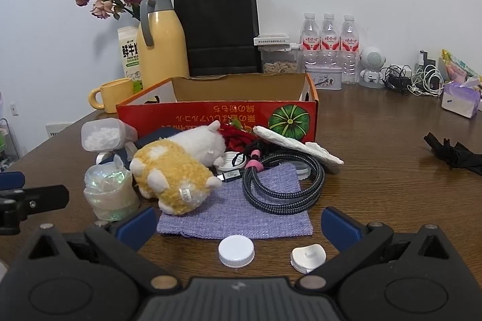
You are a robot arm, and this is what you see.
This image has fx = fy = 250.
If the plush hamster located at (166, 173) were pushed sideways toward the image's middle, would it go left or right?

right

Which image direction, right or left, takes a centred tool toward the plush hamster?

left

